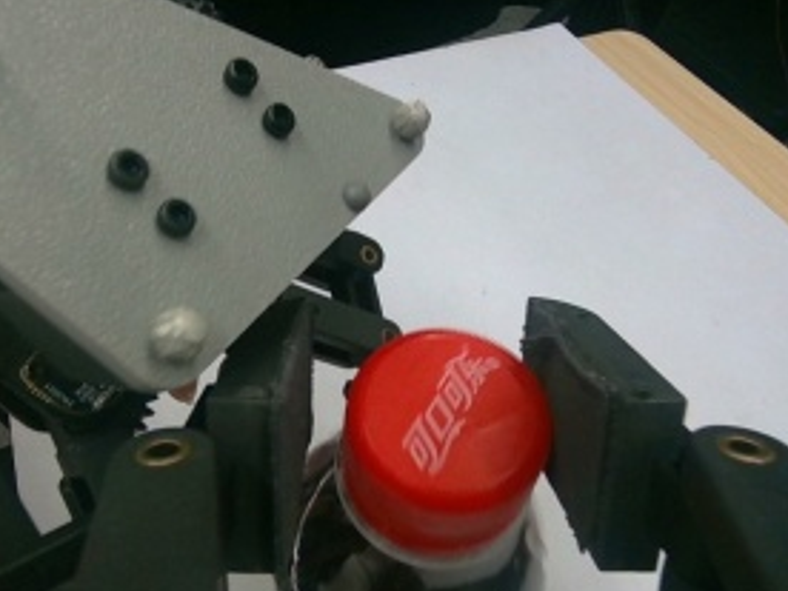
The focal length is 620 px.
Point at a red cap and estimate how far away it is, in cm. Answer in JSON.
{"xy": [446, 421], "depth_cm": 10.5}
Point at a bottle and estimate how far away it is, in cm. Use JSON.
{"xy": [418, 578], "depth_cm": 11.4}
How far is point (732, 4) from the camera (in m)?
1.370
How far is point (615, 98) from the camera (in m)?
0.501
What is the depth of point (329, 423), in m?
0.317
